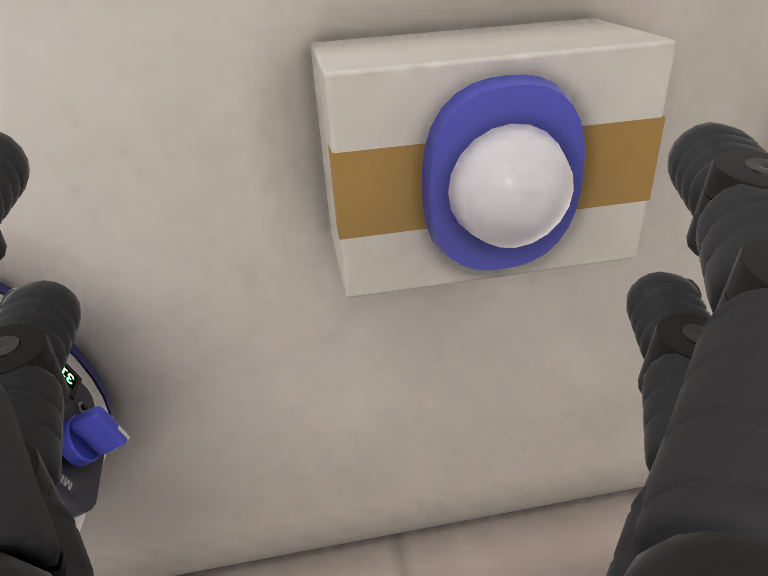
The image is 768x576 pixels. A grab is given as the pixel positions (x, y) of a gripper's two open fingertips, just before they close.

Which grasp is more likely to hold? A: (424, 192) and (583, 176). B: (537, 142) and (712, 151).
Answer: A

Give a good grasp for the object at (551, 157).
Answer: [[407, 193], [597, 182]]

